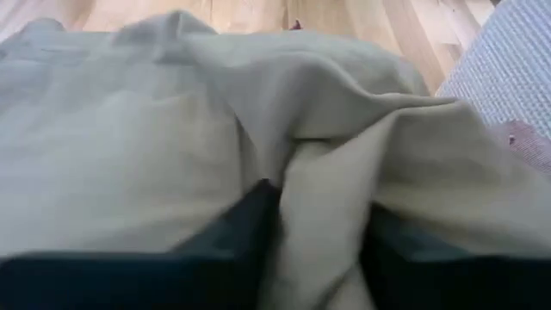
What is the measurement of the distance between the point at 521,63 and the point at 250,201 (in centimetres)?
21.6

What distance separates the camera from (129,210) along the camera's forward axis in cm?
14.1

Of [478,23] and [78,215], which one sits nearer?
[78,215]

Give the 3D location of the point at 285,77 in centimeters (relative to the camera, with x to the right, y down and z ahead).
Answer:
(0.4, -3.0, 10.7)

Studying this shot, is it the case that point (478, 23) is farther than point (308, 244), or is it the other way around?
point (478, 23)

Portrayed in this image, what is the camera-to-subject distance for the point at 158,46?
0.637 feet

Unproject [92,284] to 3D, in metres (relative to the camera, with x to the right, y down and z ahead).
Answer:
(-0.024, 0.017, 0.036)

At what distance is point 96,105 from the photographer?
184mm

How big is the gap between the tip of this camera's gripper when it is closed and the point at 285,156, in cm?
2.0

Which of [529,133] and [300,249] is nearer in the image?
[300,249]

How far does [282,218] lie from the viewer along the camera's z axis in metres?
0.091

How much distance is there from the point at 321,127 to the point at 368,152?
2.3 cm

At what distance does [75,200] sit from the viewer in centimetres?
14.9

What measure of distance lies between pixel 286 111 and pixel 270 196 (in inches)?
1.37

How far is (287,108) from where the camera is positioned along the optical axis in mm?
108

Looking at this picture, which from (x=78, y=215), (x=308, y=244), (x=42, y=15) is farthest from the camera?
(x=42, y=15)

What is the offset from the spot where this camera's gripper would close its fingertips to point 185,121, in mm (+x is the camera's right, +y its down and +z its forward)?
(-63, -38, 54)

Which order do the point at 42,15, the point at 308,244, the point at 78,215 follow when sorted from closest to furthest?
1. the point at 308,244
2. the point at 78,215
3. the point at 42,15

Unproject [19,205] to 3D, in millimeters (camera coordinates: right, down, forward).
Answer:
(-140, 27, 152)

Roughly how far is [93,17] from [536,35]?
394 millimetres

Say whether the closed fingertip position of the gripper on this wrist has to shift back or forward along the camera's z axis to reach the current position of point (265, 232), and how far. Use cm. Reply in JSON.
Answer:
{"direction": "back", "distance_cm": 2.4}

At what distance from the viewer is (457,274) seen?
0.141ft

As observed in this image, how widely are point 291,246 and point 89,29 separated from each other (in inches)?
12.99

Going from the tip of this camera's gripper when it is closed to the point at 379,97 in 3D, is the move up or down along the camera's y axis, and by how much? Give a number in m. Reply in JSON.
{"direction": "up", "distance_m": 0.039}

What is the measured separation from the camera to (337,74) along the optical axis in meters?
0.100

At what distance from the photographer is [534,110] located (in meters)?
0.178
